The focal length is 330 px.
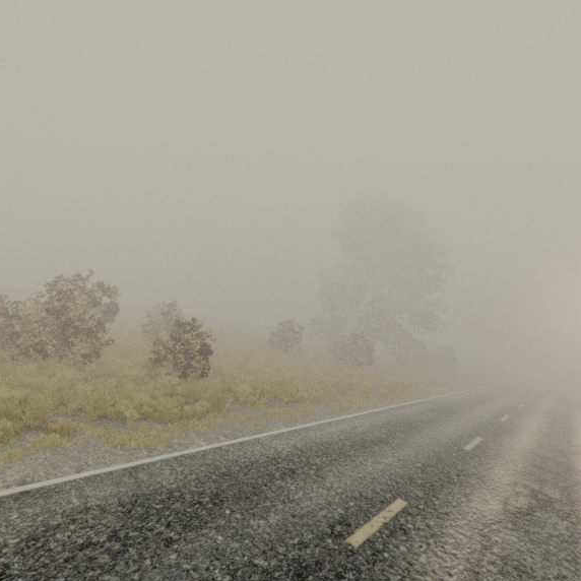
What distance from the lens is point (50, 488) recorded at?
4.58m

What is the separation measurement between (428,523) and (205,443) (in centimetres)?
476

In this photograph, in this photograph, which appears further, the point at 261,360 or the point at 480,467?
the point at 261,360

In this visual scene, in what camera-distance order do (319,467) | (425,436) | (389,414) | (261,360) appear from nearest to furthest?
1. (319,467)
2. (425,436)
3. (389,414)
4. (261,360)

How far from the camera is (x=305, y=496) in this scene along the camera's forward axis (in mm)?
5514

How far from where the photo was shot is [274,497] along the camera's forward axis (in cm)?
531

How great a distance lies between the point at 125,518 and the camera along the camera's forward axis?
4167 millimetres

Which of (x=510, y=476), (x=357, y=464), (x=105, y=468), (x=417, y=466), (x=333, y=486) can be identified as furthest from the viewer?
(x=510, y=476)

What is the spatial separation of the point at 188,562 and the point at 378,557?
252cm

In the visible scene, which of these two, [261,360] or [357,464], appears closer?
[357,464]

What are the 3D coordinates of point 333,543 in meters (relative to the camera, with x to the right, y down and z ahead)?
(0.60, 3.53, 4.41)

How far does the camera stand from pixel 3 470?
16.5 ft

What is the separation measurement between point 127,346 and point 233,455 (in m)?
12.2

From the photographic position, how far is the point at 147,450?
659 cm

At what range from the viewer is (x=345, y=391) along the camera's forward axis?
16.8 m

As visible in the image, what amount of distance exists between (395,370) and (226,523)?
28.9 m

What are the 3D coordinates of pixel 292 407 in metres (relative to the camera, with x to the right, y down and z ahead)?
(0.05, 4.31, 11.71)

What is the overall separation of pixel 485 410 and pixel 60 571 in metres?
19.4

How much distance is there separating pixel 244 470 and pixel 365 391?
38.6ft

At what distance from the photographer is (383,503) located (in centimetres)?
576

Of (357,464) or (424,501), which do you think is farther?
(357,464)
